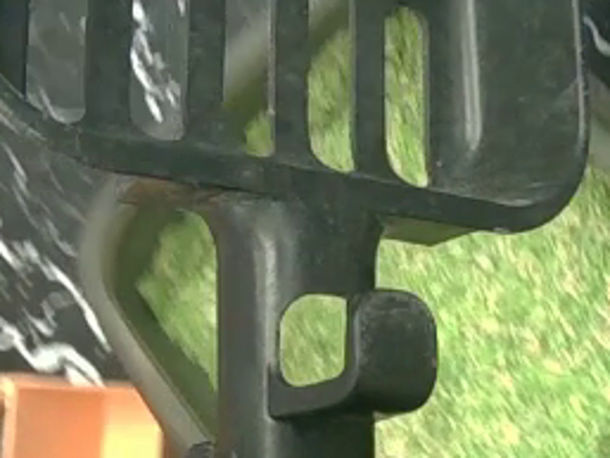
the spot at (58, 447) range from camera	49.9 centimetres
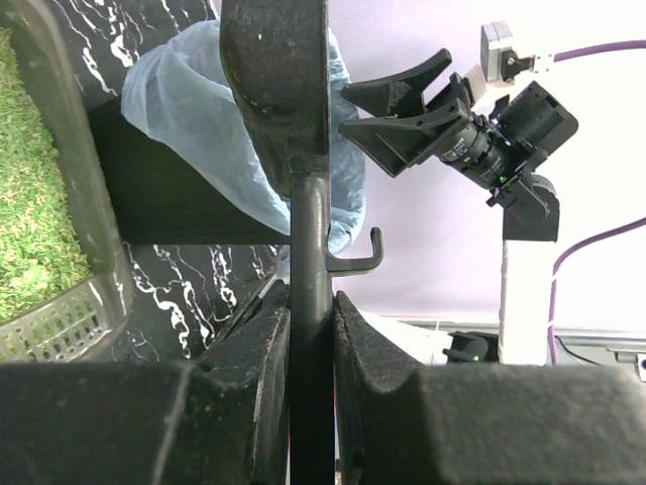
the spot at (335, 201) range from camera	47.8 centimetres
